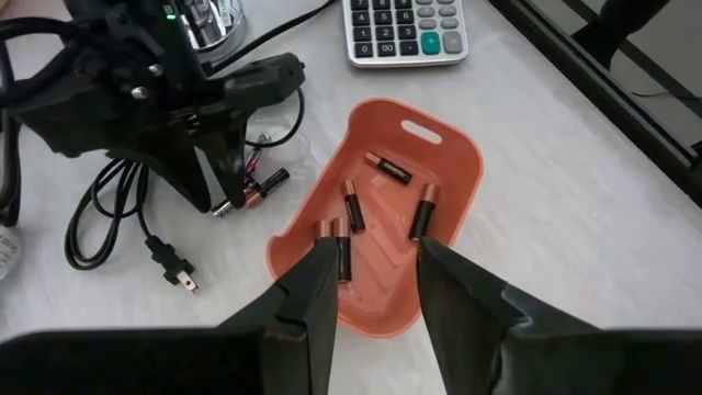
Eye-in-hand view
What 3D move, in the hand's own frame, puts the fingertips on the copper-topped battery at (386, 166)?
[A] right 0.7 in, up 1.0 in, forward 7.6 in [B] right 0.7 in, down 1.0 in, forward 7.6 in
[B]
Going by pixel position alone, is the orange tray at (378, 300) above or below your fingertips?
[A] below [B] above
[A]
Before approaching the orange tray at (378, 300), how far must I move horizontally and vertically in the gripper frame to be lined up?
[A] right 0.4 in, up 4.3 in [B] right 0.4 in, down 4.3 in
[B]
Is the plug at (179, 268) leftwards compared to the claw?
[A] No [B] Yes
[B]
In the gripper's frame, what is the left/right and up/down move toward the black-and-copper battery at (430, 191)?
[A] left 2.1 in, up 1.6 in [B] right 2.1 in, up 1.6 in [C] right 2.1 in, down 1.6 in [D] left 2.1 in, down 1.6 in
[C]
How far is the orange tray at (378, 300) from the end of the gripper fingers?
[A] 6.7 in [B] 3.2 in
[A]
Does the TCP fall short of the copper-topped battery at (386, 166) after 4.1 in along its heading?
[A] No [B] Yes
[B]
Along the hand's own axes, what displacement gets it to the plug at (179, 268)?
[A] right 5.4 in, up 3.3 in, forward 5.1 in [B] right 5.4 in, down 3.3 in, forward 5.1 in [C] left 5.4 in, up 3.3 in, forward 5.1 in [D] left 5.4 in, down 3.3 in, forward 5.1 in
[D]
